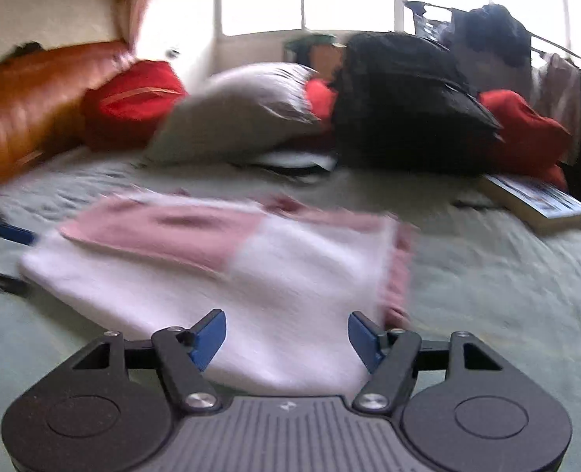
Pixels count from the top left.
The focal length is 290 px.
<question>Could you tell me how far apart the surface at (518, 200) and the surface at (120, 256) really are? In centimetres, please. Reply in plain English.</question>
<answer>As the crow flies, the surface at (518, 200) to the surface at (120, 256) is 63.0cm.</answer>
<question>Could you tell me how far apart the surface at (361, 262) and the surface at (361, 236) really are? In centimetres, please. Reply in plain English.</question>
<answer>As the crow flies, the surface at (361, 262) to the surface at (361, 236) is 5.1cm.</answer>
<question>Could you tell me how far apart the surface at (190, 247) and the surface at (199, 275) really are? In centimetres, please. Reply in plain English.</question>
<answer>As the crow flies, the surface at (190, 247) to the surface at (199, 275) is 4.2cm.</answer>
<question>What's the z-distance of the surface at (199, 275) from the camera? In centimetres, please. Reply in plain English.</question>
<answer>The photo places the surface at (199, 275) at a depth of 24.9cm.</answer>
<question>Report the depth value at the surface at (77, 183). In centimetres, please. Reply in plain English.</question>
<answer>From the viewpoint of this photo, the surface at (77, 183) is 59.8cm away.</answer>
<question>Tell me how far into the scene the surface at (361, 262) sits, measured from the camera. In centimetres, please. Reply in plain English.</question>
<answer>Measured from the camera, the surface at (361, 262) is 26.0cm away.</answer>
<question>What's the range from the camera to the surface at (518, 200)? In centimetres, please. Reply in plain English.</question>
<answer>The z-distance from the camera to the surface at (518, 200) is 41.3cm.</answer>
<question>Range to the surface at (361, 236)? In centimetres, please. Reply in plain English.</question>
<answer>The surface at (361, 236) sits 30.3cm from the camera.</answer>
